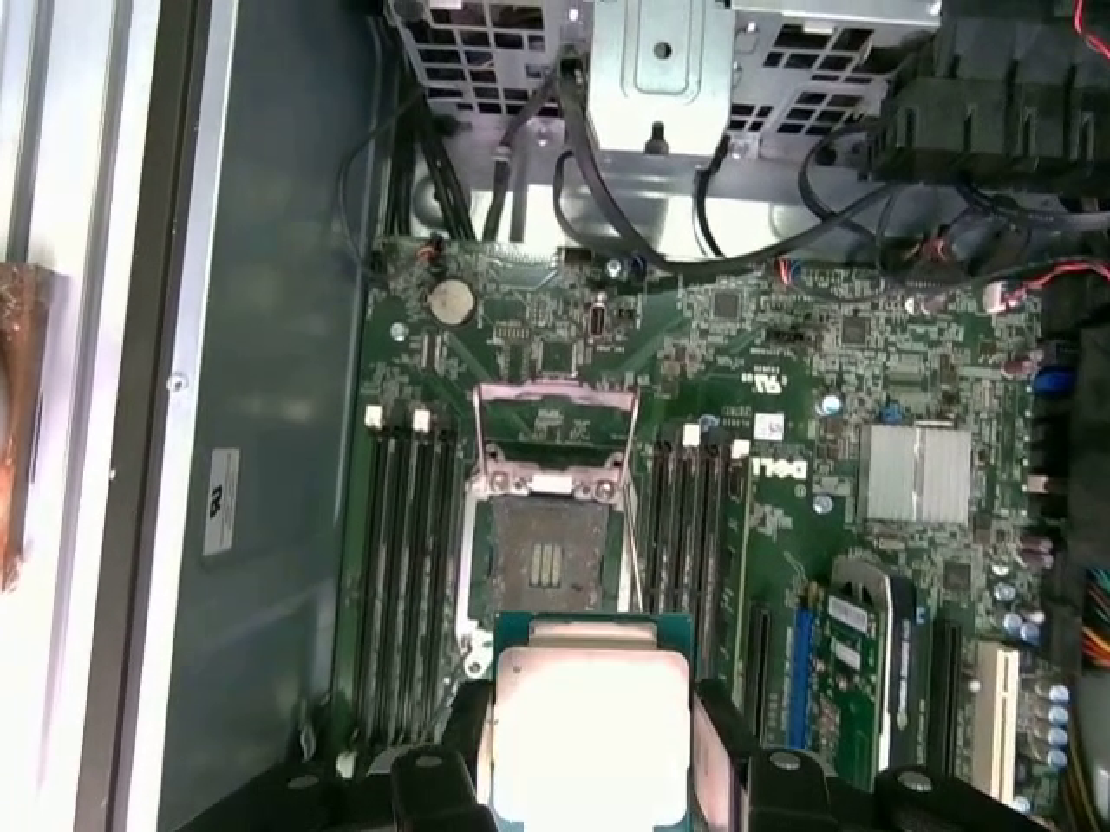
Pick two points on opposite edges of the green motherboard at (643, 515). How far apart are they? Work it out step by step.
Physical size ≈ 29.8 cm
Edges: (349, 486), (1014, 552)
Size in pixels = √((1014 − 349)² + (552 − 486)²) = 668 px
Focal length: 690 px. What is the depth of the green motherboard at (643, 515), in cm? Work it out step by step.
Depth = focal length × physical size / size in pixels = 690 × 29.8 / 668 = 30.8 cm
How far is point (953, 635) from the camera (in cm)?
29.5
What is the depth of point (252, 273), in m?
0.207
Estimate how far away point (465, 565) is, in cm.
30.5
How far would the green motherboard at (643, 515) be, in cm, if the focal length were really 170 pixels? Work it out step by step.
Depth = focal length × physical size / size in pixels = 170 × 29.8 / 668 = 7.6 cm
